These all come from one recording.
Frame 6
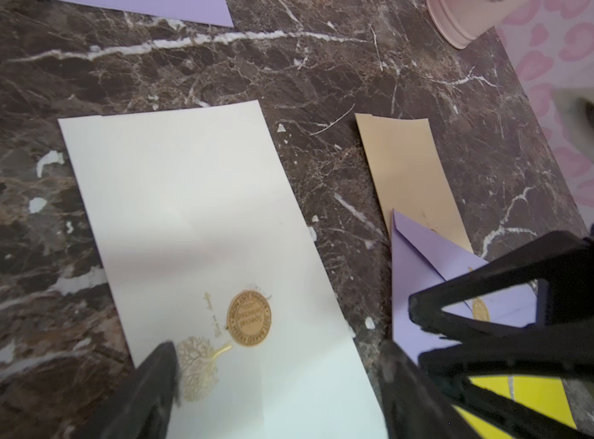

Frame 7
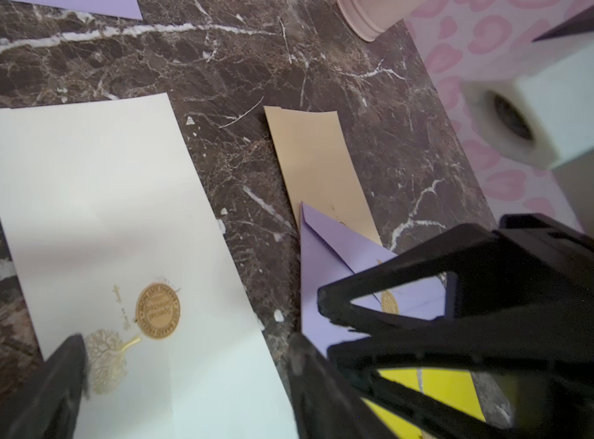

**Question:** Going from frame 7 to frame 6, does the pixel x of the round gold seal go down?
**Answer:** no

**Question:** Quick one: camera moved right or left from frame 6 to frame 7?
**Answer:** right

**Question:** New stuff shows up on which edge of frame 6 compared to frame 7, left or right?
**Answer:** left

